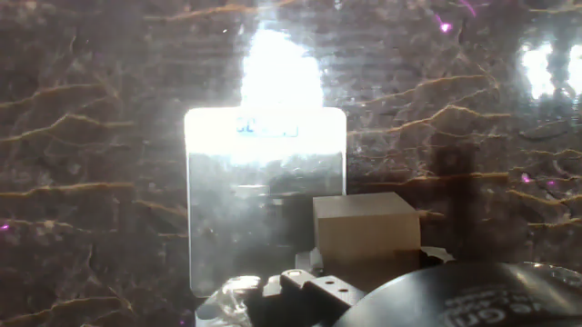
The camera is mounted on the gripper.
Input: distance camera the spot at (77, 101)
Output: 274 mm.
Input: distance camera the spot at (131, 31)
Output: 270 mm.
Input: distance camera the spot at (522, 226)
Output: 280 mm.
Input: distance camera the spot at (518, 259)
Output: 282 mm.
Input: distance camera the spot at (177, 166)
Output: 278 mm.
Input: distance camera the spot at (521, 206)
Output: 279 mm.
